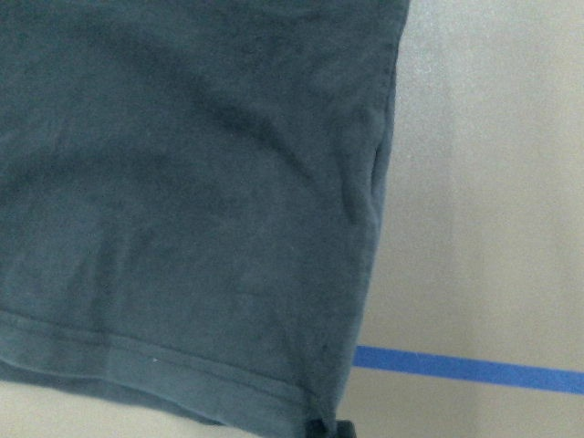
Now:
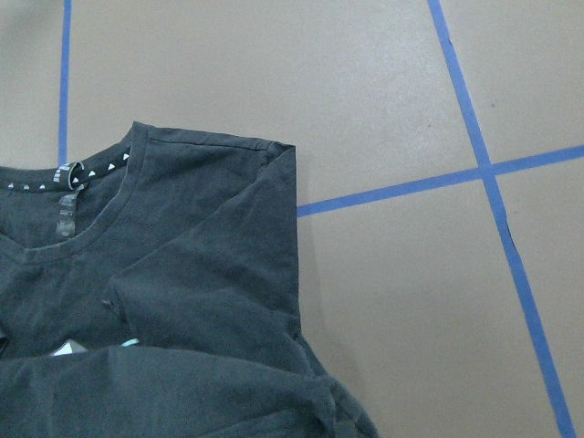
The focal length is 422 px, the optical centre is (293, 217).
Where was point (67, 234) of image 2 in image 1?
out of view
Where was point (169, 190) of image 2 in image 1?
out of view
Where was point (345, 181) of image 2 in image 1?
out of view
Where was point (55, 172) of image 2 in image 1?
out of view
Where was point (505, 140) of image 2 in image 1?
out of view
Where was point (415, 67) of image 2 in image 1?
out of view
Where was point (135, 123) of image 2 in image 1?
out of view
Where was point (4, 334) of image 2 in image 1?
out of view
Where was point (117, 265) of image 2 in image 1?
out of view
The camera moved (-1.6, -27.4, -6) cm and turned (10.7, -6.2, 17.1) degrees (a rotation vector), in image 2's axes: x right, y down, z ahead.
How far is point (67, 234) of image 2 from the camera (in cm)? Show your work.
Match in image 1: out of view, so can't triangulate
Depth by eye ≈ 40.4 cm
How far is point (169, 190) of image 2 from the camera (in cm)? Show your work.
Match in image 1: out of view, so can't triangulate
Depth by eye ≈ 39.8 cm
